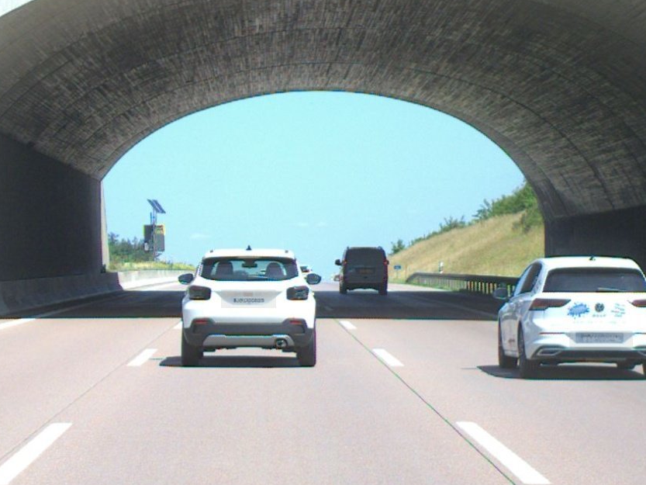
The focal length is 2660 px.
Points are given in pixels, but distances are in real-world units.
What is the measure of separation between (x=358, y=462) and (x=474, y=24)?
197 ft

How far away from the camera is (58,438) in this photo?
21.1 metres

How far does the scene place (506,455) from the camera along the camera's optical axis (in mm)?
19709

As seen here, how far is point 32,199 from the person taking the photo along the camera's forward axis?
246 ft

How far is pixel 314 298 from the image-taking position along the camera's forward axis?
106ft

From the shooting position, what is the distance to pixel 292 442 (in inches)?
830

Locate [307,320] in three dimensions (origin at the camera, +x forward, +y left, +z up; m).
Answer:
(32.27, 0.19, -0.94)

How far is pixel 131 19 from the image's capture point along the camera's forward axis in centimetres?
6640

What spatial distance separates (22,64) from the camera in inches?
2474

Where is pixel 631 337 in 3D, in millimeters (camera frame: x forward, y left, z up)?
(29495, -3419, -1044)

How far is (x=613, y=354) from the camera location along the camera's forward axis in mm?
29622

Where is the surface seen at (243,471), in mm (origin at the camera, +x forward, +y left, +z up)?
(18201, 546, -1561)

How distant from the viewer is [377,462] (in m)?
19.2

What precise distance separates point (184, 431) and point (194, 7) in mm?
47779
